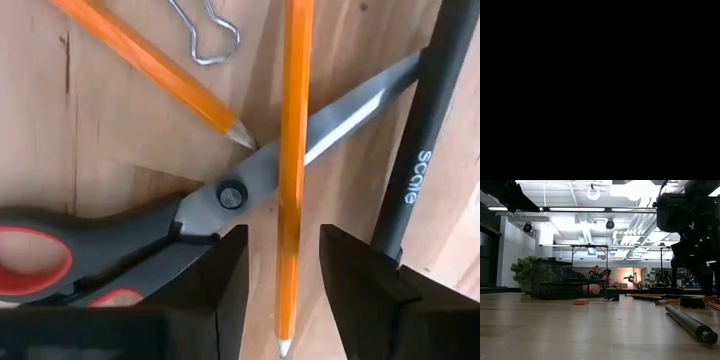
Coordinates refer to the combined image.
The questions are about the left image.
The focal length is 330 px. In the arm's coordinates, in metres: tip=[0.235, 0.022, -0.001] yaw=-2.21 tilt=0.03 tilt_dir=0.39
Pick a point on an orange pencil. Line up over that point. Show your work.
Orange pencil: pixel (291, 150)
Where the gripper would land: (289, 236)
Error right in the picture: about 0.000 m
Error up in the picture: about 0.031 m
Picture right, in the arm's axes = (cos(yaw), sin(yaw)) = (cos(-2.21), sin(-2.21)) = (-0.597, -0.803)
Picture up, in the arm's axes = (-sin(yaw), cos(yaw)) = (0.803, -0.597)
Move = error right * picture right + error up * picture up = 0.000 * (-0.597, -0.803) + 0.031 * (0.803, -0.597) = (0.025, -0.019) m
Goal = tip + move = (0.235, 0.022) + (0.025, -0.019) = (0.260, 0.003) m
Distance to move = sqrt(0.025^2 + (-0.019)^2) = 0.031 m
Already lined up (within 0.02 m)? 0.031 >= 0.02, so no
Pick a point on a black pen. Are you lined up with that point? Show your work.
Black pen: pixel (427, 141)
Where the gripper would land: (289, 236)
Error right in the picture: about 0.041 m
Error up in the picture: about 0.033 m
Picture right, in the arm's axes = (cos(yaw), sin(yaw)) = (cos(-2.21), sin(-2.21)) = (-0.597, -0.803)
Picture up, in the arm's axes = (-sin(yaw), cos(yaw)) = (0.803, -0.597)
Move = error right * picture right + error up * picture up = 0.041 * (-0.597, -0.803) + 0.033 * (0.803, -0.597) = (0.002, -0.053) m
Goal = tip + move = (0.235, 0.022) + (0.002, -0.053) = (0.237, -0.031) m
Distance to move = sqrt(0.002^2 + (-0.053)^2) = 0.053 m
Lined up (within 0.02 m)? 0.053 >= 0.02, so no
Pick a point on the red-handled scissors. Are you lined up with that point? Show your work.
Red-handled scissors: pixel (83, 254)
Where the gripper would land: (289, 236)
Error right in the picture: about -0.075 m
Error up in the picture: about -0.011 m
Picture right, in the arm's axes = (cos(yaw), sin(yaw)) = (cos(-2.21), sin(-2.21)) = (-0.597, -0.803)
Picture up, in the arm's axes = (-sin(yaw), cos(yaw)) = (0.803, -0.597)
Move = error right * picture right + error up * picture up = -0.075 * (-0.597, -0.803) + (-0.011) * (0.803, -0.597) = (0.036, 0.067) m
Goal = tip + move = (0.235, 0.022) + (0.036, 0.067) = (0.271, 0.089) m
Distance to move = sqrt(0.036^2 + 0.067^2) = 0.076 m
Lined up (within 0.02 m)? 0.076 >= 0.02, so no
